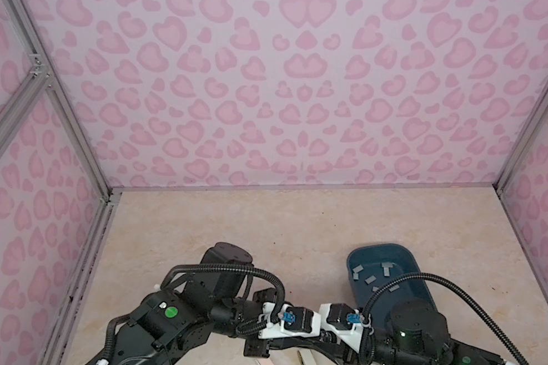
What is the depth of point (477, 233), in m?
1.129
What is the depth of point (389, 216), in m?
1.173
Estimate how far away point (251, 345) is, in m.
0.628
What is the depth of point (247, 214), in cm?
118.0
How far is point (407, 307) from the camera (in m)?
0.585
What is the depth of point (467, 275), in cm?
104.2
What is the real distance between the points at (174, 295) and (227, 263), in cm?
8.2
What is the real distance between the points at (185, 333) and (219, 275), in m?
0.082
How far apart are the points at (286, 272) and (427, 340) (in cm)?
52.8
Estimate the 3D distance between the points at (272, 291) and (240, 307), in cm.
5.5
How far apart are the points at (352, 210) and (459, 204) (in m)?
0.314
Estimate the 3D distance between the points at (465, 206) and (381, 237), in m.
0.284
